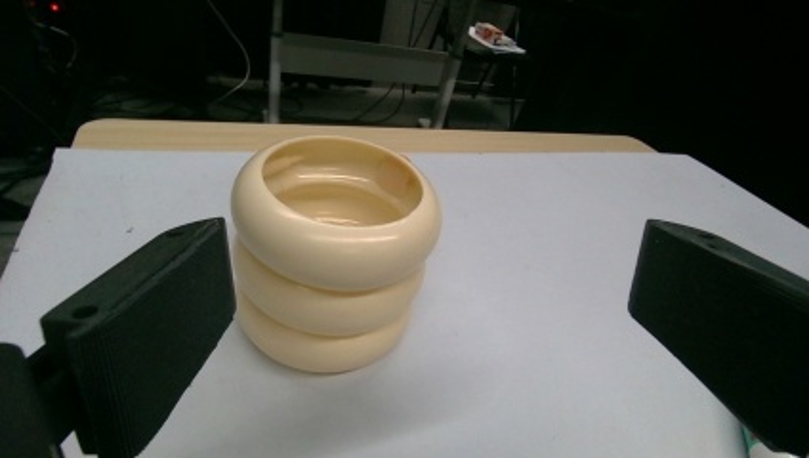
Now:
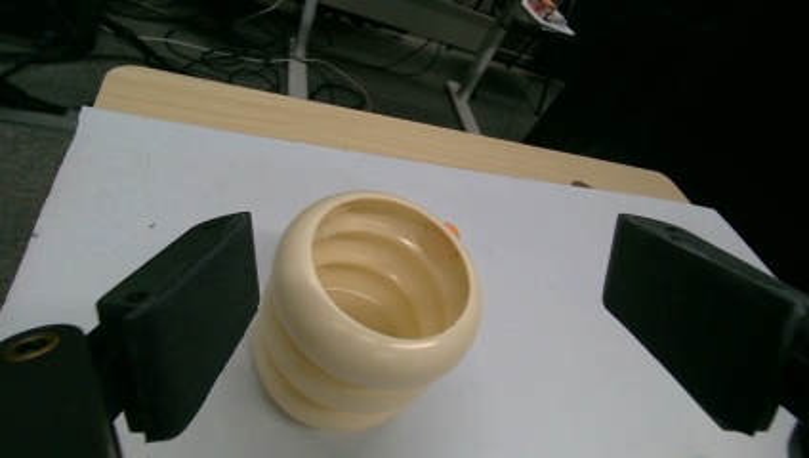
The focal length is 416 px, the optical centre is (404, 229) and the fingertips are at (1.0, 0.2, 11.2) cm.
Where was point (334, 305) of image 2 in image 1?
[291, 214]
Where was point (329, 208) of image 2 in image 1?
[275, 148]
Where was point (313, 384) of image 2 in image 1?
[292, 306]
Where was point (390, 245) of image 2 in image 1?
[350, 192]
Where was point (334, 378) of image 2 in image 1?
[312, 289]
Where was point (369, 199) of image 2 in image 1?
[316, 140]
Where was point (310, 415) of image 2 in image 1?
[300, 353]
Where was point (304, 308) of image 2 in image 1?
[263, 222]
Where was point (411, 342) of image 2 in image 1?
[370, 232]
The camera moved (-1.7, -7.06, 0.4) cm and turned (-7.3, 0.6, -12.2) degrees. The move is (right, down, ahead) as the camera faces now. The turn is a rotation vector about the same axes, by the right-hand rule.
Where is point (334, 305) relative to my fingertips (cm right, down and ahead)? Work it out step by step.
Same point in image 1: (291, 214)
Lens distortion: small
Corrected for the turn = (291, 214) rotated by (7.3, -0.6, 12.2) degrees = (296, 136)
Disparity in y = 136 - 305 = -169 px
Pixels from centre = 136 - 229 = -93 px
Depth = (focal length * move down - pixels from centre * move ahead) / disparity = (416 * (-7.06) - (-93) * 0.4) / (-169) = (-2936.96 - (-37.2)) / (-169) = -2899.76 / (-169) = 17.2 cm
Right of the camera = (x - centre x) * depth / focal length = (334 - 404) * 17.2 / 416 = -2.9 cm
Down from the camera = (y - centre y) * depth / focal length = (305 - 229) * 17.2 / 416 = 3.1 cm
From the fingertips = (right, down, depth) - fingertips = (-2.9, 3.1, 17.2) - (1.0, 0.2, 11.2) = (-3.9, 2.9, 6.0) cm
Between the fingers? no
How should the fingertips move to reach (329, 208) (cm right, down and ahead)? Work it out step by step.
Same point in image 1: (275, 148)
Lens distortion: small
Corrected for the turn = (275, 148) rotated by (7.3, -0.6, 12.2) degrees = (292, 64)
Disparity in y = 64 - 208 = -144 px
Pixels from centre = 64 - 229 = -165 px
Depth = (focal length * move down - pixels from centre * move ahead) / disparity = (416 * (-7.06) - (-165) * 0.4) / (-144) = (-2936.96 - (-66)) / (-144) = -2870.96 / (-144) = 19.9 cm
Right of the camera = (x - centre x) * depth / focal length = (329 - 404) * 19.9 / 416 = -3.6 cm
Down from the camera = (y - centre y) * depth / focal length = (208 - 229) * 19.9 / 416 = -1.0 cm
From the fingertips = (right, down, depth) - fingertips = (-3.6, -1.0, 19.9) - (1.0, 0.2, 11.2) = (-4.6, -1.2, 8.7) cm
Between the fingers? no
